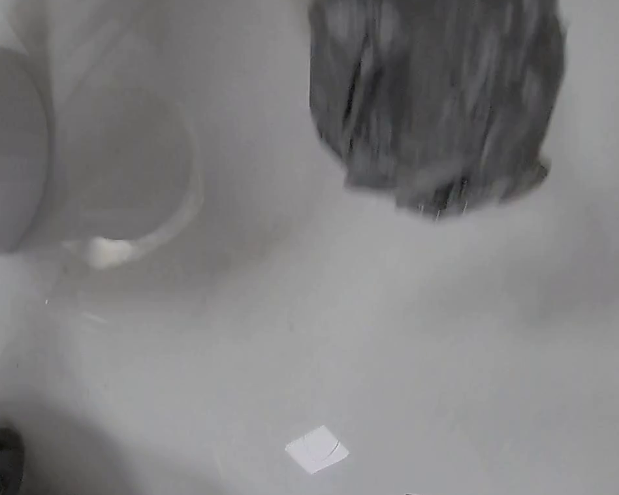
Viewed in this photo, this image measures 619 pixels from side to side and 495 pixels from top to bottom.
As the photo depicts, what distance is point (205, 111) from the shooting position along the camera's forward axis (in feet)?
0.64

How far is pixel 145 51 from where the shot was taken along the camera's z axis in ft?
0.60

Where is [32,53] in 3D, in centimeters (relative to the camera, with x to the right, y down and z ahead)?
(-17.7, -14.9, 17.8)

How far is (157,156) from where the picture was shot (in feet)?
0.69

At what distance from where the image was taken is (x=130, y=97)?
0.628ft

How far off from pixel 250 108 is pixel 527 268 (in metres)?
0.20

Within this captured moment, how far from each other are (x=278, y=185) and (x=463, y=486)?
1.130 feet

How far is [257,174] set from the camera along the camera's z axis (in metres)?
0.21

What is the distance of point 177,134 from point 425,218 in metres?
0.16

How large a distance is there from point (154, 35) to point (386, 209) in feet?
0.58

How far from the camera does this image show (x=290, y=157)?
0.666 ft

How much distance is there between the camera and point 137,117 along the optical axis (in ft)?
0.64

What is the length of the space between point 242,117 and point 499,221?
166mm

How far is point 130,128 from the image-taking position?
0.650ft

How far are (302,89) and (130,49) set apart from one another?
107 mm

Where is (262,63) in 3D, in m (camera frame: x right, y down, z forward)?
(-0.023, -0.105, 0.186)

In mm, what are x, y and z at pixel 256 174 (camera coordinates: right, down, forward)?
(-31, -46, 210)

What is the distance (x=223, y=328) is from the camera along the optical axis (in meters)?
0.31
